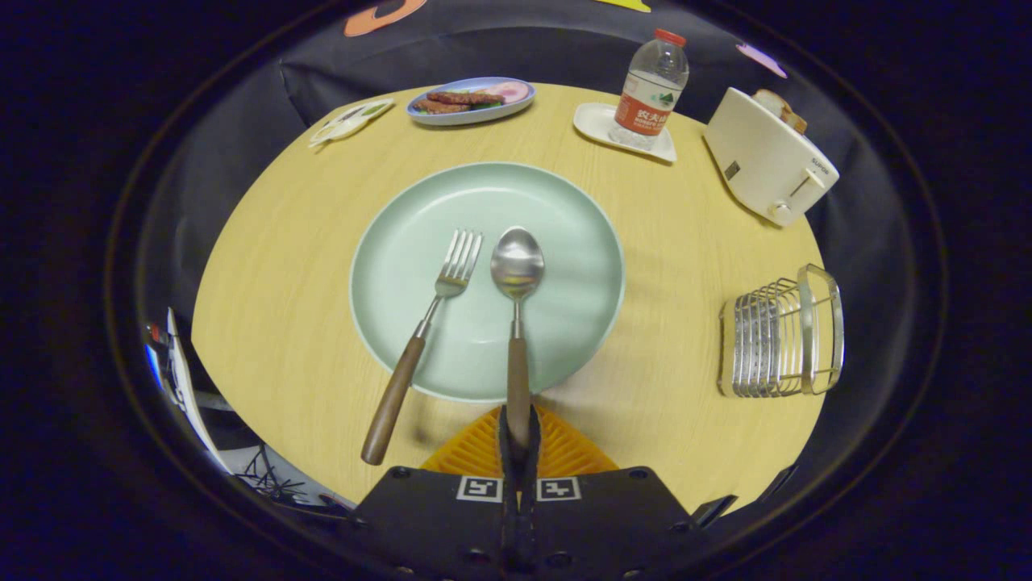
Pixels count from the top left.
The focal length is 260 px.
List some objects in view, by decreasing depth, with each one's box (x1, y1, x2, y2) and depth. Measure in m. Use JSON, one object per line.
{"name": "small white dish", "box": [573, 102, 677, 163], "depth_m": 0.281}
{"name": "fork with wooden handle", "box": [361, 229, 482, 465], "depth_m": 0.199}
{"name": "light green plate", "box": [350, 163, 625, 403], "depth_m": 0.195}

